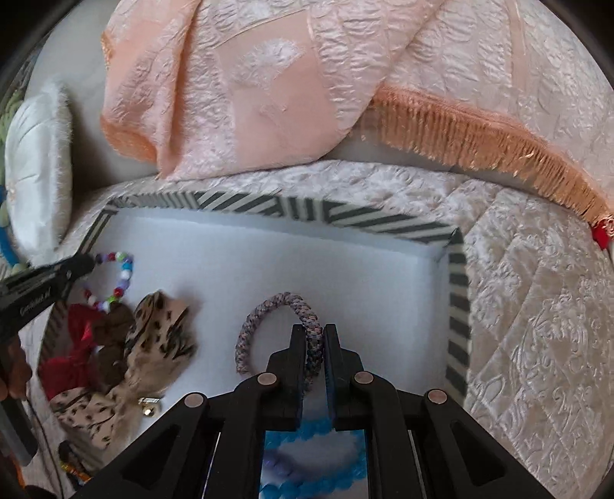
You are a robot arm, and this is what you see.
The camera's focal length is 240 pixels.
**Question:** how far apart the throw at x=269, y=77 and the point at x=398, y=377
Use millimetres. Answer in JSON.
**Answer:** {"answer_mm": 224}

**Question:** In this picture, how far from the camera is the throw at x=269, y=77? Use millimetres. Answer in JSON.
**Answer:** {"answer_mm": 136}

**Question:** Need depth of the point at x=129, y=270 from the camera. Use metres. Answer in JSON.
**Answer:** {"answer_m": 0.17}

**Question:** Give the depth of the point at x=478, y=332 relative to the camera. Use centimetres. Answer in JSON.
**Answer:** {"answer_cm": 12}

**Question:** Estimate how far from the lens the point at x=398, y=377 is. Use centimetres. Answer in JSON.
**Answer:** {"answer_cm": 11}

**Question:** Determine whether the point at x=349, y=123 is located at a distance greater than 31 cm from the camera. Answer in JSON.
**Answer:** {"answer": false}

